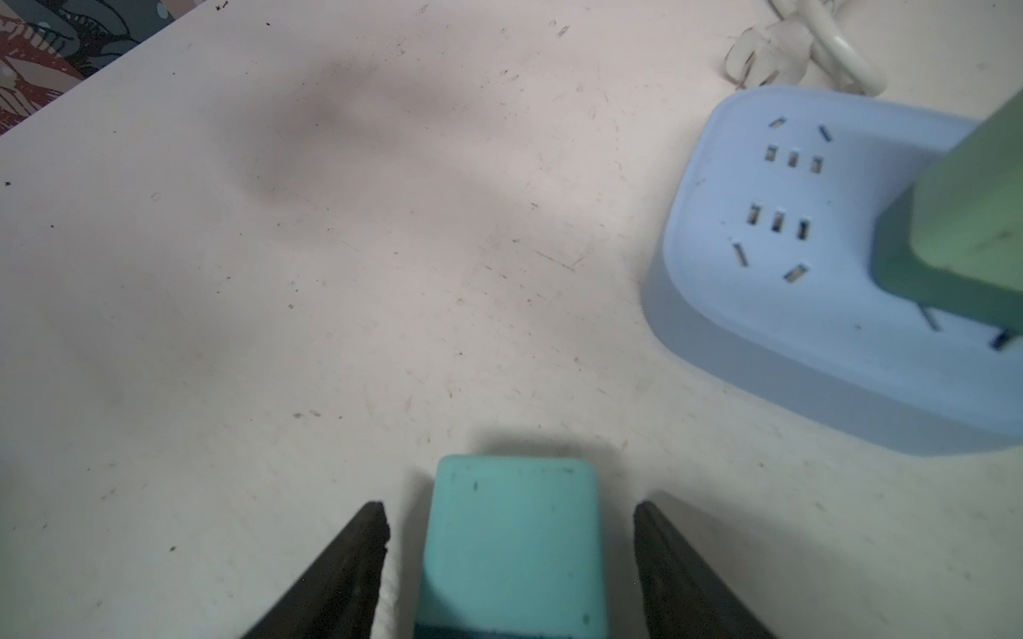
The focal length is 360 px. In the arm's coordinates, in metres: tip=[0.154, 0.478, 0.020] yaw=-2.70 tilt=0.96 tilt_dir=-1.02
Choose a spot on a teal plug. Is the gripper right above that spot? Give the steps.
Teal plug: pixel (512, 548)
Where the gripper would land: (505, 518)
Error right in the picture ≈ 0.004 m
Error up in the picture ≈ -0.005 m
Picture right, in the arm's axes = (cos(yaw), sin(yaw)) = (cos(-2.70), sin(-2.70)) = (-0.904, -0.427)
Picture up, in the arm's axes = (-sin(yaw), cos(yaw)) = (0.427, -0.904)
Move = error right · picture right + error up · picture up = 0.004 · (-0.904, -0.427) + (-0.005) · (0.427, -0.904) = (-0.006, 0.003) m
New position = tip + move = (0.154, 0.478) + (-0.006, 0.003) = (0.148, 0.481) m
Length of the move = √((-0.006)² + 0.003²) = 0.007 m
Lined up (within 0.02 m)? 0.007 < 0.02, so yes
